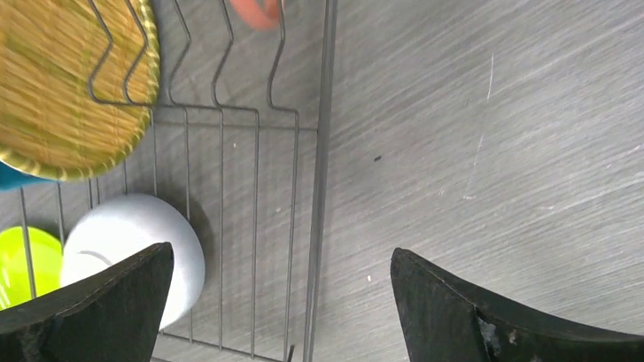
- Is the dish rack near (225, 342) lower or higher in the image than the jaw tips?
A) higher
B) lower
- B) lower
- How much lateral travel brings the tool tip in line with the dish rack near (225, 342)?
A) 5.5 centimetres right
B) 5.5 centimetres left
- B) 5.5 centimetres left
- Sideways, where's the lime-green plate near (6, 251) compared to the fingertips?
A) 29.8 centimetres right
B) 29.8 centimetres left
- B) 29.8 centimetres left
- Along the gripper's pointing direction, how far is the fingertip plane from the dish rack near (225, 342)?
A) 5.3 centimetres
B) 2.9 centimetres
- A) 5.3 centimetres
